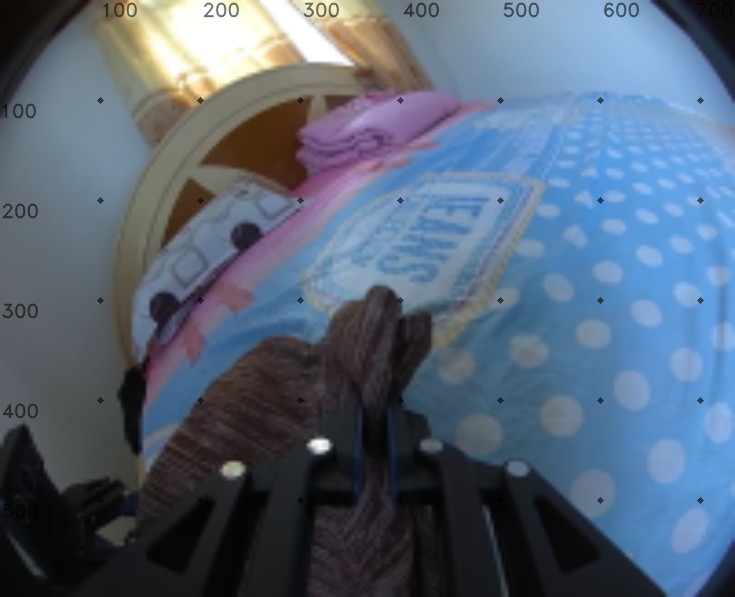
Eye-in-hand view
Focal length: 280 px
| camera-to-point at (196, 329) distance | 49 centimetres |
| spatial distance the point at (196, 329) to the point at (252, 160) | 74 centimetres |
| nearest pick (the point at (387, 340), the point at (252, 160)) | the point at (387, 340) |
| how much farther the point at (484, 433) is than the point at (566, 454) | 4 centimetres |
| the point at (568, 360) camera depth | 16 centimetres |
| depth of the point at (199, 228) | 59 centimetres |
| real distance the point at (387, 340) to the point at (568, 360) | 14 centimetres |
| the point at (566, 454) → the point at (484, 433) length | 6 centimetres |
